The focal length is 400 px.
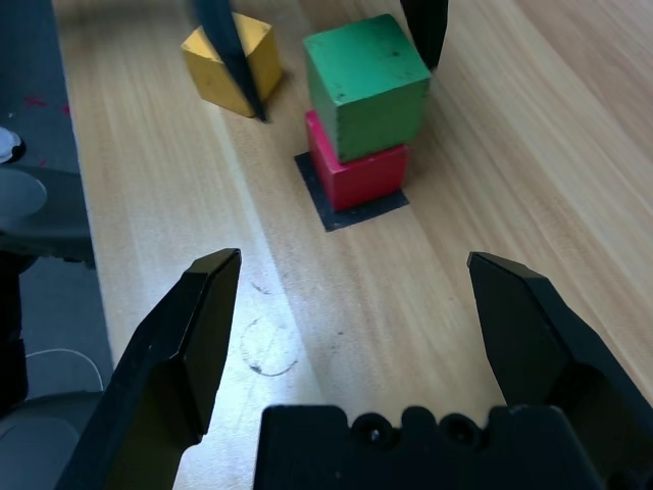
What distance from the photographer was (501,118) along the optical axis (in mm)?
247

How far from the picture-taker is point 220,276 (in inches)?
4.15

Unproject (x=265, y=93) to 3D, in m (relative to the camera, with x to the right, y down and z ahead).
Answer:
(-0.035, -0.097, 0.259)

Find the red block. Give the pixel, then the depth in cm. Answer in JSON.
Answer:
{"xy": [357, 176], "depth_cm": 19.9}

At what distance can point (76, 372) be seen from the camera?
979 mm

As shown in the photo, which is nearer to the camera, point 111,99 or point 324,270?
point 324,270

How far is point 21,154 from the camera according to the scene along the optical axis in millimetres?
1201

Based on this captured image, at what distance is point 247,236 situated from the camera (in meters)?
0.222

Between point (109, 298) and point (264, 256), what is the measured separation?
0.083 meters

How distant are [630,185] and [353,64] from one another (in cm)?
16.9

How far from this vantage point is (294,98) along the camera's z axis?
26.2cm

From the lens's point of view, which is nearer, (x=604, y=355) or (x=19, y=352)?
(x=604, y=355)

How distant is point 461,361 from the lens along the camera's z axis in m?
0.189

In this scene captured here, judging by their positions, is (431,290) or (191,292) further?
(431,290)

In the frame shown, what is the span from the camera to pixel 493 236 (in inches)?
8.49

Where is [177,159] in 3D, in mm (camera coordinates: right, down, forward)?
(-88, -52, 245)

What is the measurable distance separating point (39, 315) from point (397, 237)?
3.772ft

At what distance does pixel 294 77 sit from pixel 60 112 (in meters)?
1.311
